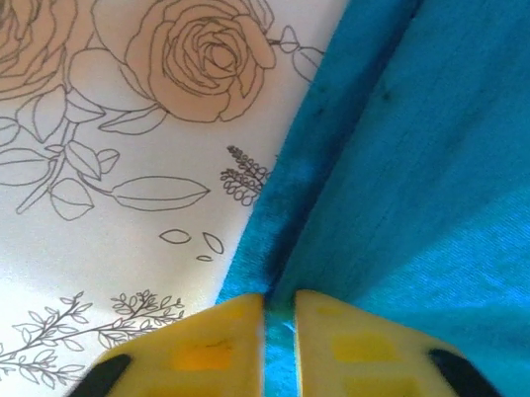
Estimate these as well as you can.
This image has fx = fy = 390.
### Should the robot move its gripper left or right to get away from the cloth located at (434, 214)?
left

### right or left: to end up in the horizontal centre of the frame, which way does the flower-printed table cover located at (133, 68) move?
right

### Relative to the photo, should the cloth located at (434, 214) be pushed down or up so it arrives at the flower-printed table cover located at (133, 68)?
up

